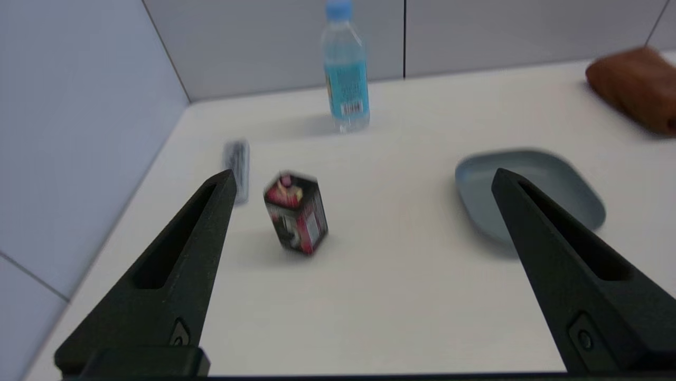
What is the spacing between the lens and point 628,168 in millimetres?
407

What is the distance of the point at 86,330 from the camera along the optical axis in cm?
6.3

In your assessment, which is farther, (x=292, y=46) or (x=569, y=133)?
(x=292, y=46)

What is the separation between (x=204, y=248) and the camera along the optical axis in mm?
90

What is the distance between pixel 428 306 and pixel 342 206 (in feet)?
0.514

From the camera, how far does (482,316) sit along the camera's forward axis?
0.303 metres

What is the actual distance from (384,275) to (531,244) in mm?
253

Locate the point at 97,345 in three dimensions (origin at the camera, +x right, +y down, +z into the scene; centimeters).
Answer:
(-4.4, 2.7, 6.1)

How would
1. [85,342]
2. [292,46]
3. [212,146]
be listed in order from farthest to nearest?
[292,46], [212,146], [85,342]

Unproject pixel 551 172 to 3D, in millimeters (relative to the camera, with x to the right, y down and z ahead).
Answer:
(247, -27, 402)

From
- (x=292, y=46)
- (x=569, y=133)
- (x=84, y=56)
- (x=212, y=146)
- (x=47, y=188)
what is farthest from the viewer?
(x=292, y=46)

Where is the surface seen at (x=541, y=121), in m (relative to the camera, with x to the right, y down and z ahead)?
(0.285, -0.105, 0.486)

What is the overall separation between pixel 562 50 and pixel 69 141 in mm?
741

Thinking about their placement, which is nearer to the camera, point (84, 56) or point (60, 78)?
point (60, 78)

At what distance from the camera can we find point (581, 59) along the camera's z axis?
0.592m

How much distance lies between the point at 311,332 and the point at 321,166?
229 mm

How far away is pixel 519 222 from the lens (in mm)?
105

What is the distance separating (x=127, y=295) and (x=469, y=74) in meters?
0.643

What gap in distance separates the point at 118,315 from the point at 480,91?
0.597 metres

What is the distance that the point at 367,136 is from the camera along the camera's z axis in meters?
0.508

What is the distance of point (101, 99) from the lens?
43.1 cm

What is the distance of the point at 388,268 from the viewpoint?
347mm

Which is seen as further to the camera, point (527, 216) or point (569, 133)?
point (569, 133)
